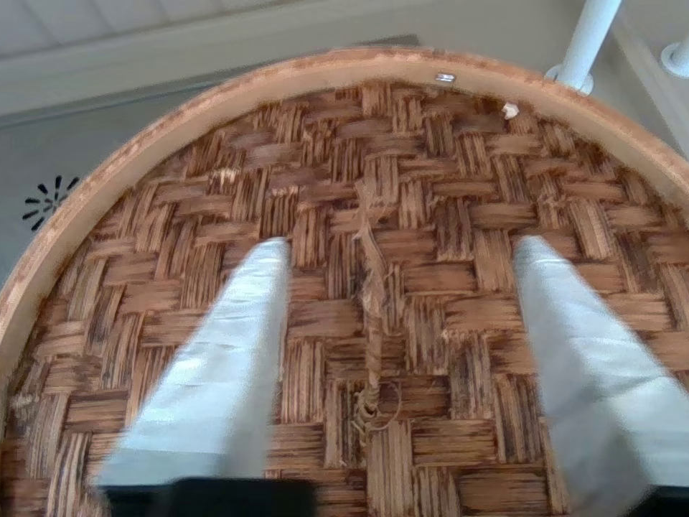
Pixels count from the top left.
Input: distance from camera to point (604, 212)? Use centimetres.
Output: 16.5 cm
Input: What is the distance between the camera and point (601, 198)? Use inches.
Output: 6.6 in
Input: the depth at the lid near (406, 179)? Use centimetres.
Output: 17.8 cm
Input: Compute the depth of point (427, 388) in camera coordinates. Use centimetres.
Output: 14.1 cm
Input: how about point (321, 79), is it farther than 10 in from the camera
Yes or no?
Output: no
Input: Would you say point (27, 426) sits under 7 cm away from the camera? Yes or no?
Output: no
